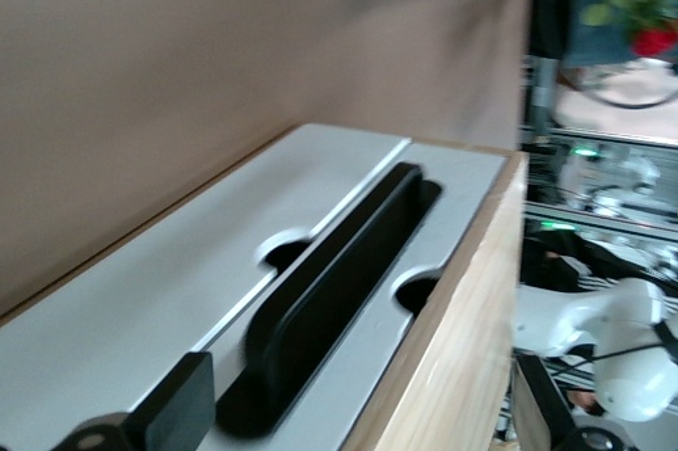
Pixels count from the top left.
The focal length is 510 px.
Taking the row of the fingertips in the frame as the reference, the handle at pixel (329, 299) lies above it.
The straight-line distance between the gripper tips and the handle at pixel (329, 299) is 69 mm.
